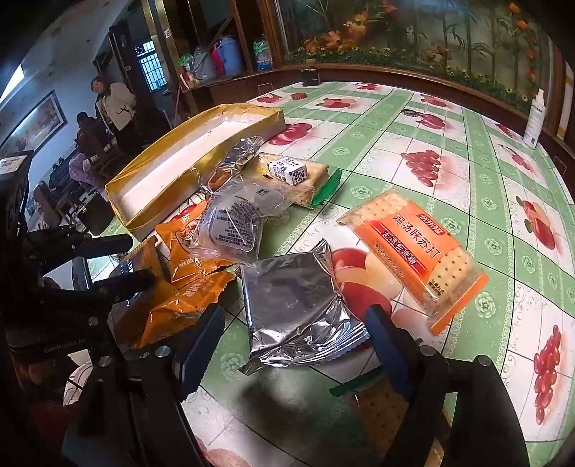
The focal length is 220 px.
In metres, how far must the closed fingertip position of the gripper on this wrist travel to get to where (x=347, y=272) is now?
0.055

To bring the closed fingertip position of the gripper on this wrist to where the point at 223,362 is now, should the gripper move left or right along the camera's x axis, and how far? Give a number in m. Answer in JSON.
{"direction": "left", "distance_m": 0.050}

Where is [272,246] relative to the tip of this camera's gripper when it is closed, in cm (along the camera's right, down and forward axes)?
(-1.9, -3.8, 6.0)

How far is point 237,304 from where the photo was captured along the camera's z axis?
6.34 inches

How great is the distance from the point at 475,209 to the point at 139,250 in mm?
355

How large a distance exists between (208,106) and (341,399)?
236.8cm

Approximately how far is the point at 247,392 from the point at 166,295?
0.315 feet

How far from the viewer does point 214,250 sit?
165 millimetres

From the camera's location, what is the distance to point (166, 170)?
0.330 metres

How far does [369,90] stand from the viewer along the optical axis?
46.5cm

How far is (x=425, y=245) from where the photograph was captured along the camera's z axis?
14.2cm

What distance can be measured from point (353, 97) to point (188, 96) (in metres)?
1.977

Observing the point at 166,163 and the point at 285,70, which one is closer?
the point at 166,163

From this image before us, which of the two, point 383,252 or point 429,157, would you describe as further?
point 429,157

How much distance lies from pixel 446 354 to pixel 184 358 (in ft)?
0.503

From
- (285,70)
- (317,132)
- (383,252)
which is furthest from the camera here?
(285,70)

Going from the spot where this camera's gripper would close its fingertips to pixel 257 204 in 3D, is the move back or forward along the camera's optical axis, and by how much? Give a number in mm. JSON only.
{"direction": "forward", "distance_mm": 36}

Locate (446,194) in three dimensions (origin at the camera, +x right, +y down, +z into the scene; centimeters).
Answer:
(16.8, -5.8, 19.6)

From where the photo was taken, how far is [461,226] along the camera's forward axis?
0.553 feet

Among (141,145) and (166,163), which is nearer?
(166,163)

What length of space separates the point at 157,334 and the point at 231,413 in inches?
2.79

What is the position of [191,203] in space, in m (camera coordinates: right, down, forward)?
(-0.128, -0.056, 0.253)

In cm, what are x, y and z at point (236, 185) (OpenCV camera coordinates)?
(-4.8, -5.1, 17.6)

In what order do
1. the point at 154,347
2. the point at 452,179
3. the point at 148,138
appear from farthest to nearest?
1. the point at 148,138
2. the point at 452,179
3. the point at 154,347

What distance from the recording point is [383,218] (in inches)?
6.43

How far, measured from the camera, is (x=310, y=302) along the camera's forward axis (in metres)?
0.127

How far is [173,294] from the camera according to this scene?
0.156 meters
